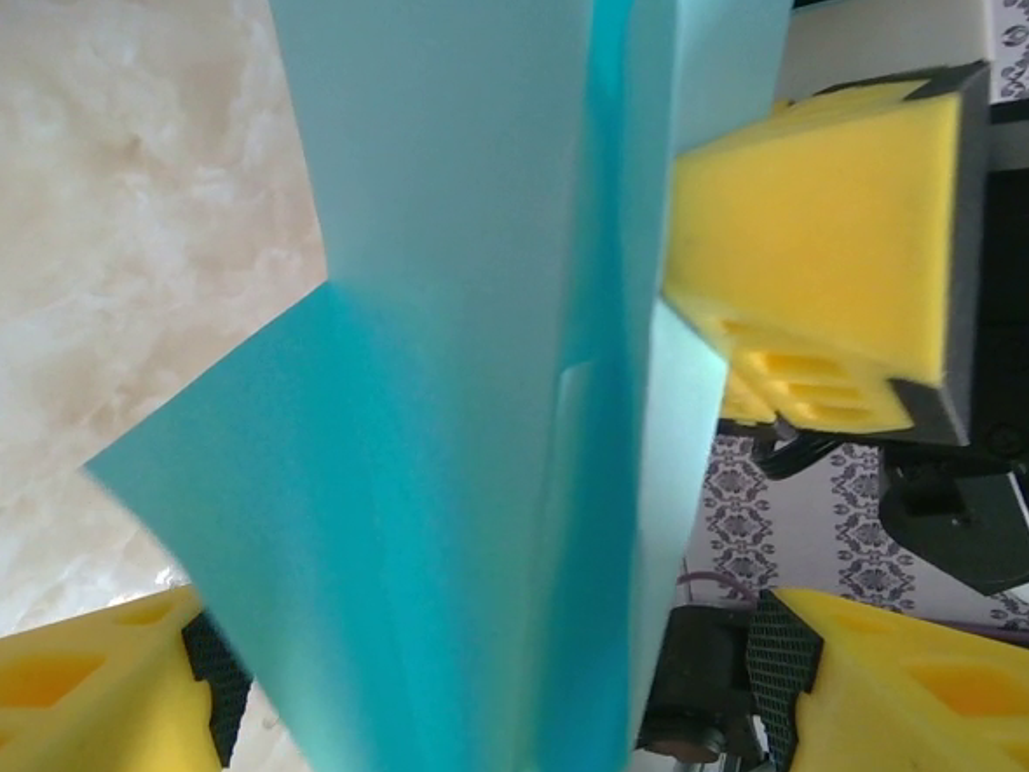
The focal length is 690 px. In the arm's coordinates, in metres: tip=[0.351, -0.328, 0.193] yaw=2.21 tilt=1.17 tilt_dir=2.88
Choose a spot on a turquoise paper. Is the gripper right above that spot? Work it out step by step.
Turquoise paper: at (506, 563)
Spot straight below the gripper: (503, 618)
Gap right in the image ≈ -0.016 m
Gap up in the image ≈ 0.009 m
Image right, in the arm's axes = (cos(yaw), sin(yaw)) = (cos(2.21), sin(2.21)) = (-0.597, 0.803)
Image up, in the arm's axes = (-sin(yaw), cos(yaw)) = (-0.803, -0.597)
Move = gap right * image right + gap up * image up = -0.016 * (-0.597, 0.803) + 0.009 * (-0.803, -0.597) = (0.002, -0.018) m
Target = tip + move = (0.351, -0.328) + (0.002, -0.018) = (0.353, -0.346) m
Distance to move = sqrt(0.002^2 + (-0.018)^2) = 0.018 m
Lined up (within 0.02 m)? 0.018 < 0.02, so yes
